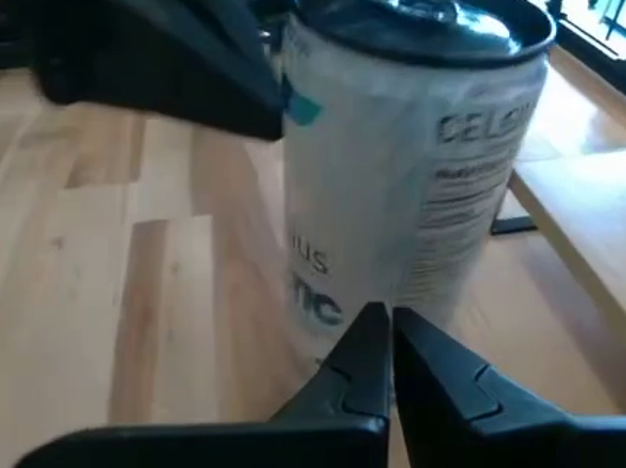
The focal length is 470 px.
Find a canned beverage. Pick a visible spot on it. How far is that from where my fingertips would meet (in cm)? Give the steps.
Where the fingertips would meet: pixel (400, 323), depth ≈ 10.9 cm
Canned beverage: pixel (415, 61), depth ≈ 9.6 cm
Ahead = object depth − fingertip depth = 9.6 − 10.9 = -1.3 cm
Right of the fingertips ≈ 0.2 cm
Down from the fingertips ≈ -5.6 cm
Total distance = √(ahead² + right² + down²) = √((-1.3)² + 0.2² + (-5.6)²) = 5.8 cm
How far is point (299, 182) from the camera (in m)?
0.12
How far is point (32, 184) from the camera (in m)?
0.29
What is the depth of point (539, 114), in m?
0.39
